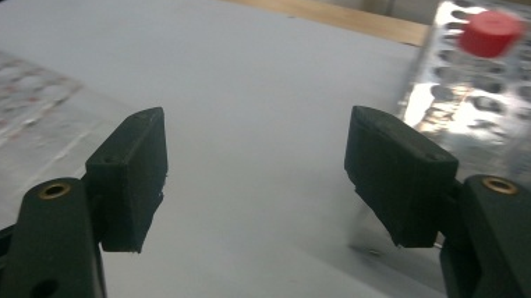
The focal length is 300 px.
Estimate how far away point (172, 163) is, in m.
0.247
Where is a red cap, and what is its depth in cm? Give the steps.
Position in the image: (491, 31)
Edge pixels: (480, 57), (500, 11)
Span in the image = √((500 − 480)² + (57 − 11)²) = 50 px
True span ≈ 2.2 cm
Depth = focal length × true span / span in the image = 300 × 2.2 / 50 = 13.2 cm
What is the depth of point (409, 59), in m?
0.335
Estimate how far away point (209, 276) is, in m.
0.189
